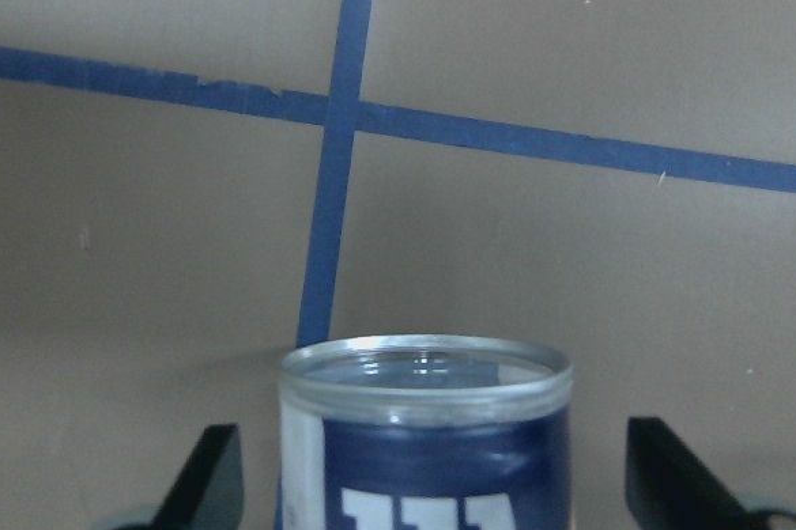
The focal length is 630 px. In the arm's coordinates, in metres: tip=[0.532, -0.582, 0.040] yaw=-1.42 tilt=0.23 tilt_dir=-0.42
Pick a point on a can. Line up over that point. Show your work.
Can: pixel (453, 468)
Spot straight below the gripper: (405, 402)
Offset right in the picture ≈ 0.012 m
Offset up in the picture ≈ -0.016 m
Picture right, in the arm's axes = (cos(yaw), sin(yaw)) = (cos(-1.42), sin(-1.42)) = (0.150, -0.989)
Picture up, in the arm's axes = (-sin(yaw), cos(yaw)) = (0.989, 0.150)
Move = offset right · picture right + offset up · picture up = 0.012 · (0.150, -0.989) + (-0.016) · (0.989, 0.150) = (-0.014, -0.014) m
Target = tip + move = (0.532, -0.582) + (-0.014, -0.014) = (0.518, -0.596) m
Length of the move = √((-0.014)² + (-0.014)²) = 0.01980 m
Lined up before the move (within 0.02 m)? 0.01980 < 0.02, so yes
